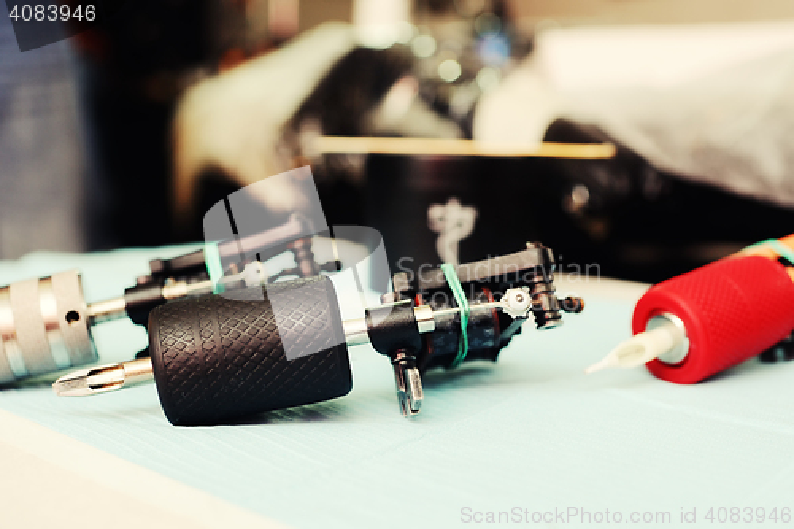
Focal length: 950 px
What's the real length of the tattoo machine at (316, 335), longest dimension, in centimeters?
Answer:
about 13.9 cm
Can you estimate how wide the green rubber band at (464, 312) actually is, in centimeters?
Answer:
about 0.3 cm
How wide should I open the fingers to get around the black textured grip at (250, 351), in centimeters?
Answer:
about 3.1 cm
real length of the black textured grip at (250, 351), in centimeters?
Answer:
about 4.9 cm
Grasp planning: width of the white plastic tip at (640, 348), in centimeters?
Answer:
about 0.8 cm
